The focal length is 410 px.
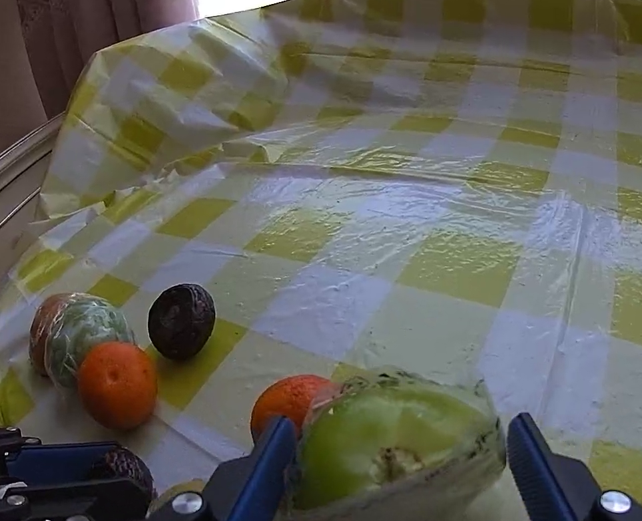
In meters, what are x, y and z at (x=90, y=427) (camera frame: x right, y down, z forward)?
(-0.130, 0.082, 0.184)

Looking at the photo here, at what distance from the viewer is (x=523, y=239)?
0.720 feet

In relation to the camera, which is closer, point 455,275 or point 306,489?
point 306,489

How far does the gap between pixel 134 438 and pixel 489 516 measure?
0.530ft

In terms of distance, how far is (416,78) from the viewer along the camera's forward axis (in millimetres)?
462

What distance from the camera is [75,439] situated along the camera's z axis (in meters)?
0.180

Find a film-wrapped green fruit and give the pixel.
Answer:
(399,462)

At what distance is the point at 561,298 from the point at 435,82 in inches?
14.19

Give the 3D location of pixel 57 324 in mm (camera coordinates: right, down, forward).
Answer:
(-151, 28, 195)

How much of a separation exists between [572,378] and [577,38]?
17.89 inches

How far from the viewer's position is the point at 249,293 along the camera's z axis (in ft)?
0.776

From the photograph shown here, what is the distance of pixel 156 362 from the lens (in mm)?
210

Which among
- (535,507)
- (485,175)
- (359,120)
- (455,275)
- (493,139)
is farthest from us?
(359,120)

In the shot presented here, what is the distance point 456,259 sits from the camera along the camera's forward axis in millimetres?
218

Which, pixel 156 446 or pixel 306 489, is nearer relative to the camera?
pixel 306 489

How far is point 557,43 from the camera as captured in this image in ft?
1.290

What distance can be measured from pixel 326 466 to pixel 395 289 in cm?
13.2

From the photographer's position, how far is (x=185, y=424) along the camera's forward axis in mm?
173
